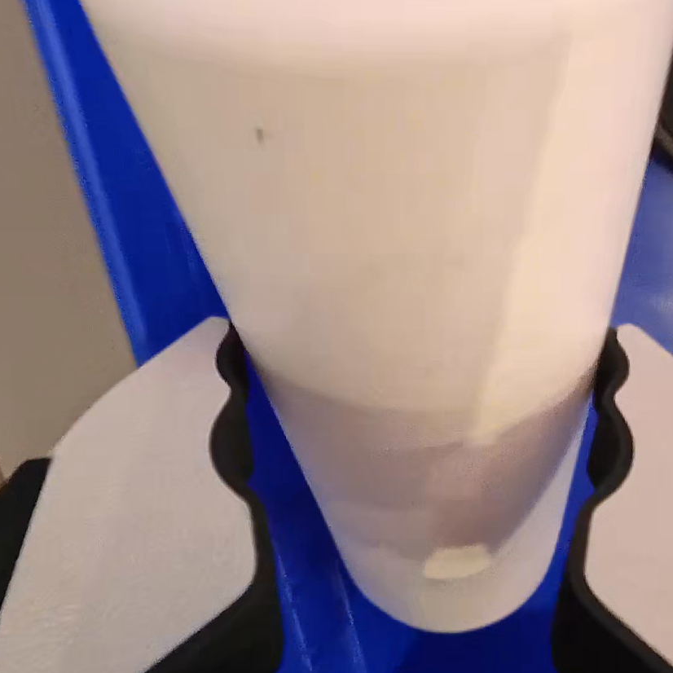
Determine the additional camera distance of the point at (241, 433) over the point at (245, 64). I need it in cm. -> The point at (241, 433) is 4.4 cm farther back.
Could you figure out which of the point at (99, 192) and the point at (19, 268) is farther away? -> The point at (19, 268).
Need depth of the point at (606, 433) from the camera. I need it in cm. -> 9.5 cm, roughly.
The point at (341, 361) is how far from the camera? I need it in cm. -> It's about 9.4 cm away.
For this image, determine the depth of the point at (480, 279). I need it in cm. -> Somewhere near 8.0 cm.
